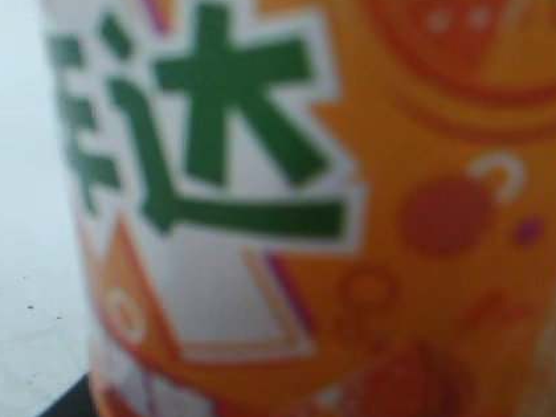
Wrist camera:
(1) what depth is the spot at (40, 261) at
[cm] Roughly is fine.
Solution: 24 centimetres
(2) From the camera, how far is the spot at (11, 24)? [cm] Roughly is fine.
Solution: 45 centimetres
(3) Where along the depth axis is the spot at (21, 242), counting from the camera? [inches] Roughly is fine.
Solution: 10 inches
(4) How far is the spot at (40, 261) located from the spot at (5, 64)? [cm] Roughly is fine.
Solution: 20 centimetres
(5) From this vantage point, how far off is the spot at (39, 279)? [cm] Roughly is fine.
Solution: 24 centimetres
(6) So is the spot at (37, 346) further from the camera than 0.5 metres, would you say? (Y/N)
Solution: N
